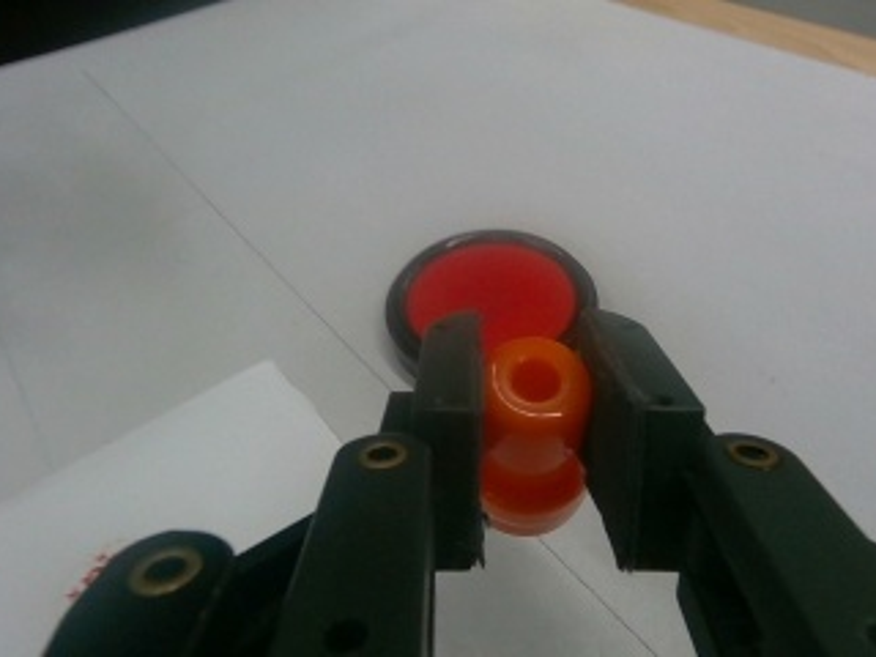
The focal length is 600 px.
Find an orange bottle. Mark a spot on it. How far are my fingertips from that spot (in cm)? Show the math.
Where the fingertips would meet: at (524, 373), depth ≈ 11.2 cm
Orange bottle: at (537, 384), depth ≈ 9.7 cm
Forward = object depth - fingertip depth = 9.7 - 11.2 = -1.5 cm
Right of the fingertips ≈ 0.1 cm
Down from the fingertips ≈ 0.1 cm
Total distance = √(forward² + right² + down²) = √((-1.5)² + 0.1² + 0.1²) = 1.5 cm
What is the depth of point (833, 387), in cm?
17.4
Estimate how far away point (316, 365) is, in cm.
19.5
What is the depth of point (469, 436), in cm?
7.5
